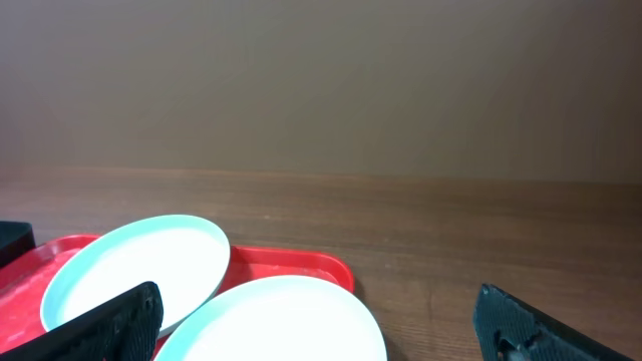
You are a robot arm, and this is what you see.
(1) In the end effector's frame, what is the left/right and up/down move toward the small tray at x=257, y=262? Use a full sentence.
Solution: The in-plane displacement from the gripper axis to the small tray at x=257, y=262 amounts to 7.5 centimeters to the left and 18.2 centimeters down.
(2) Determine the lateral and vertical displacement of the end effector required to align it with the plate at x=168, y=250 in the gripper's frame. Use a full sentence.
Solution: To line the gripper up with the plate at x=168, y=250 in its own frame, it should move 19.0 centimeters to the left and 17.8 centimeters down.
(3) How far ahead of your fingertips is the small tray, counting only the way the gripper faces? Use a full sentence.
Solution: The forward offset of the small tray from the gripper's fingertips along the tool axis is 24.2 centimeters.
